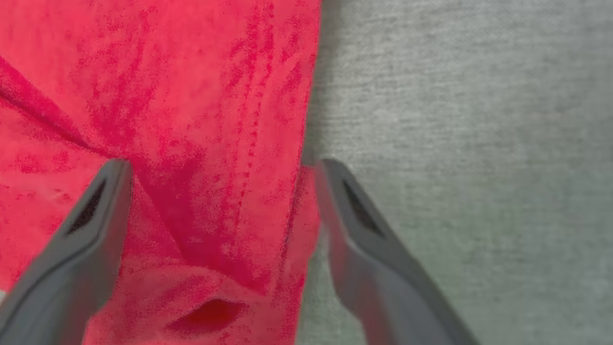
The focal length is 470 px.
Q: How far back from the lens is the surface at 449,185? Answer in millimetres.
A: Approximately 130 millimetres.
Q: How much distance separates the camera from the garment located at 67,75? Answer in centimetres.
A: Estimated at 13.1 centimetres.
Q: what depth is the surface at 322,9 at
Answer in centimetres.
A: 13.5 centimetres, roughly.
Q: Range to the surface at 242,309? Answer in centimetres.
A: The surface at 242,309 sits about 13.3 centimetres away.
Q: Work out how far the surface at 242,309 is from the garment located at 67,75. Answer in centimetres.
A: Somewhere around 8.8 centimetres.
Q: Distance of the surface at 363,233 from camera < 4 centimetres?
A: no
